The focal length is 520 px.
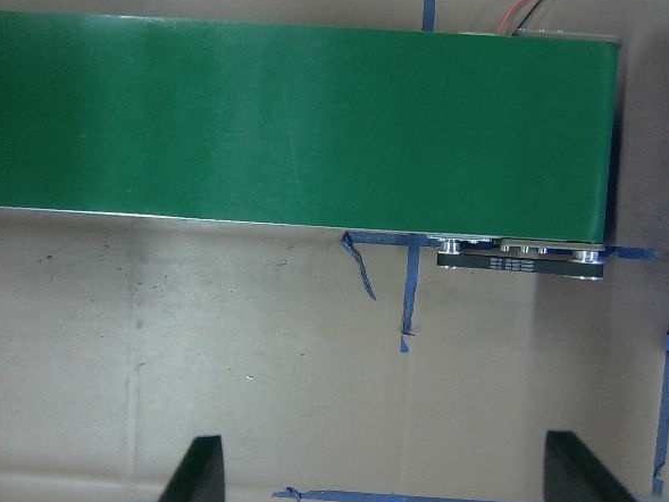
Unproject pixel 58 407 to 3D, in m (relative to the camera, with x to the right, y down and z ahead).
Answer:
(-0.257, 0.146, 0.493)

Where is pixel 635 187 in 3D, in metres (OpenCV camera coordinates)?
(0.268, -0.056, 0.460)

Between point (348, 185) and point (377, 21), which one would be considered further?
point (377, 21)

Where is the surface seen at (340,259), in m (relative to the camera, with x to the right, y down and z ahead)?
(0.005, 0.008, 0.475)

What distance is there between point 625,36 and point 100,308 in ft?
1.74

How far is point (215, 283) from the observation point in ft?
1.58

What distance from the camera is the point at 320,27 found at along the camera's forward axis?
39.5 cm

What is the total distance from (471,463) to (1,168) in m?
0.47

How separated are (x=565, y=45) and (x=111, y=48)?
1.123ft

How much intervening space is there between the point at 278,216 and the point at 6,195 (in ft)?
0.69

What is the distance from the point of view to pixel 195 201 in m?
0.40

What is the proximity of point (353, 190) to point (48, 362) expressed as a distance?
1.084 ft

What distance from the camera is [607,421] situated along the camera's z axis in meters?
0.47

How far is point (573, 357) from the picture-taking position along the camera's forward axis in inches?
18.54

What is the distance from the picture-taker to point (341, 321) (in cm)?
47.8

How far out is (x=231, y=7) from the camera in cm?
46.7

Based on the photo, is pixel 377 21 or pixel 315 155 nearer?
pixel 315 155

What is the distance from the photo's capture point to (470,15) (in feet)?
1.50

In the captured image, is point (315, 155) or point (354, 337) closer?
point (315, 155)

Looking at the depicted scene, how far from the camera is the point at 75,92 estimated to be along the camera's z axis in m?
0.41

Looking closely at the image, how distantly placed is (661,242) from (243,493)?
17.50 inches
